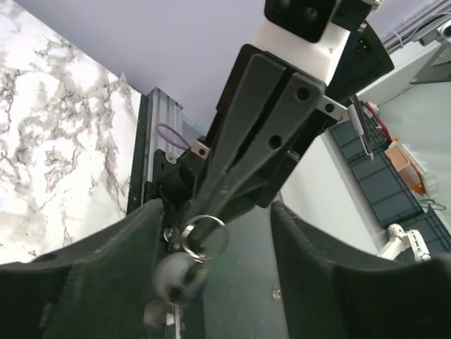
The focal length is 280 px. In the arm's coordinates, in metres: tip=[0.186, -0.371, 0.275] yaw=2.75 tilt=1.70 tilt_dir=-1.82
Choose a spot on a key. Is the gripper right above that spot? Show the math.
Key: at (177, 277)
Where the gripper would land: (199, 218)
Error right in the picture: about 0.010 m, ignoring height (the point only appears left of the landing spot because of the viewpoint)
Error up in the picture: about -0.023 m
Picture right, in the arm's axes = (cos(yaw), sin(yaw)) = (cos(2.75), sin(2.75)) = (-0.924, 0.382)
Picture up, in the arm's axes = (-sin(yaw), cos(yaw)) = (-0.382, -0.924)
Move = error right * picture right + error up * picture up = 0.010 * (-0.924, 0.382) + (-0.023) * (-0.382, -0.924) = (0.000, 0.025) m
New position = tip + move = (0.186, -0.371) + (0.000, 0.025) = (0.186, -0.346) m
Distance to move = sqrt(0.000^2 + 0.025^2) = 0.025 m
Lined up (within 0.02 m)? 0.025 >= 0.02, so no
